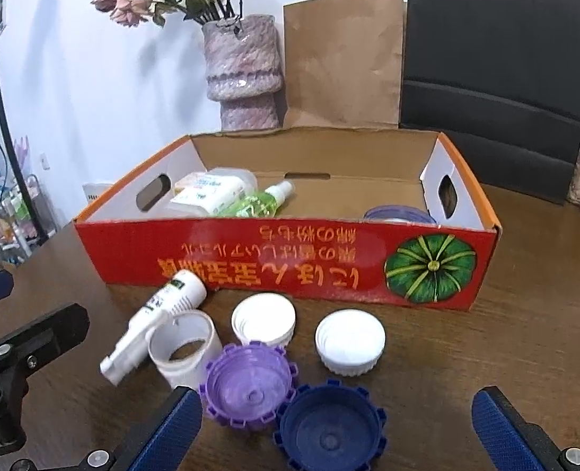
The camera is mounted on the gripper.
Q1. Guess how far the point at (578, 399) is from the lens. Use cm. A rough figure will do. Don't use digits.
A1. twelve centimetres

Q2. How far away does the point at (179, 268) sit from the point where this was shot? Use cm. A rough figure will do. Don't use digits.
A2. twenty-four centimetres

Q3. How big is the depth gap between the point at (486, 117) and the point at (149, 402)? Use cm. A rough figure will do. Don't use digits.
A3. eighteen centimetres

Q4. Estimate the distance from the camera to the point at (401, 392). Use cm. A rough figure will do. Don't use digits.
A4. sixteen centimetres

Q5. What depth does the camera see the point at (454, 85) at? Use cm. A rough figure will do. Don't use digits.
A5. thirty-five centimetres

